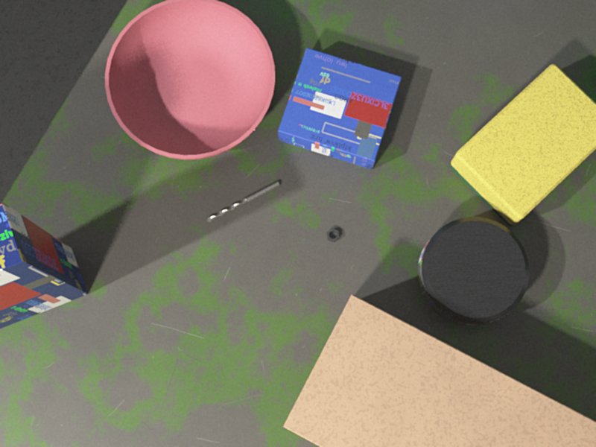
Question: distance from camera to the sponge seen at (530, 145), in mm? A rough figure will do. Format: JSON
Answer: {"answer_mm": 744}

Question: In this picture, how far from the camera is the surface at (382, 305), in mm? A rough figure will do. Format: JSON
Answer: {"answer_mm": 757}

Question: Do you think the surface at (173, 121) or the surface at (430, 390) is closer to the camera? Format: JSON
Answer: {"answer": "surface at (430, 390)"}

